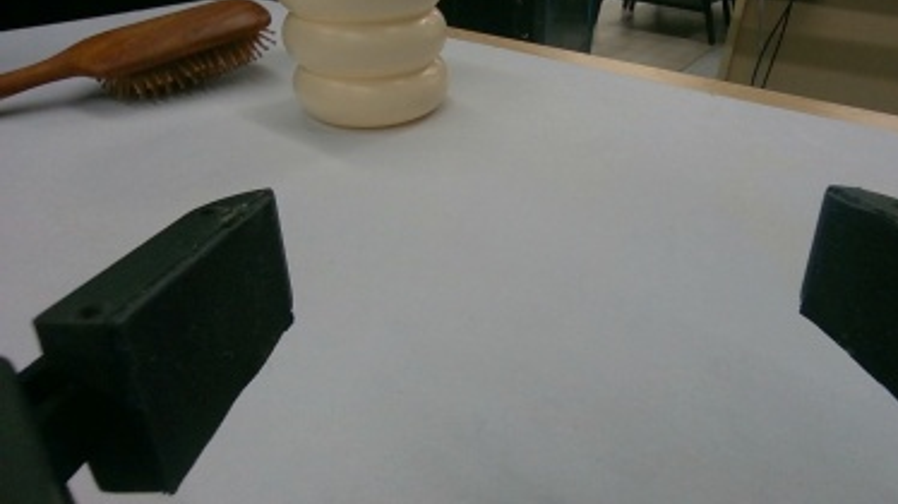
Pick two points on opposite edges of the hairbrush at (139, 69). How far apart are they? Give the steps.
Real size ≈ 4.7 cm
Endpoints: (127, 27), (146, 94)
Apparent size = √((146 - 127)² + (94 - 27)²) = 70 px
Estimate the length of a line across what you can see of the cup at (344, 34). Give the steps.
Real size ≈ 9.7 cm
Endpoints: (284, 34), (445, 34)
Apparent size = 445 - 284 = 161 px
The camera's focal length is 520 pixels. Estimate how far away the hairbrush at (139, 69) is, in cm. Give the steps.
Distance = focal length × real size / apparent size = 520 × 4.7 / 70 = 34.9 cm
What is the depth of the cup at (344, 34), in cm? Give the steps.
Distance = focal length × real size / apparent size = 520 × 9.7 / 161 = 31.3 cm
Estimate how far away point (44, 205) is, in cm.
25.5
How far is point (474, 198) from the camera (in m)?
0.268
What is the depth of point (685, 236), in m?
0.241
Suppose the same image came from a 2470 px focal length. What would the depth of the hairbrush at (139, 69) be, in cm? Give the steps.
Distance = focal length × real size / apparent size = 2470 × 4.7 / 70 = 165.8 cm
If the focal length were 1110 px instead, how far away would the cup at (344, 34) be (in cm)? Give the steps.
Distance = focal length × real size / apparent size = 1110 × 9.7 / 161 = 66.9 cm
